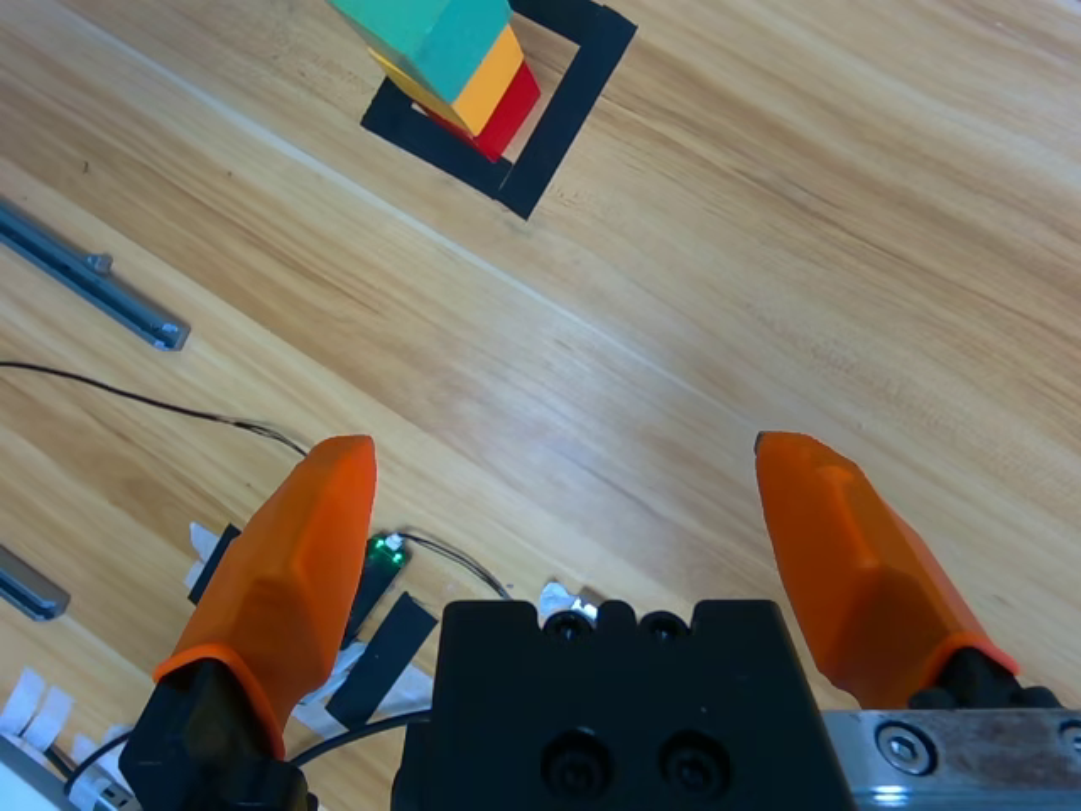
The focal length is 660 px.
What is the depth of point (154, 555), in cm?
38.7
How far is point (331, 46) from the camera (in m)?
0.34
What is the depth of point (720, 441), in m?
0.32
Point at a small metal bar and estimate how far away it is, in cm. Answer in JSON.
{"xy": [80, 271], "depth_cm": 36.2}
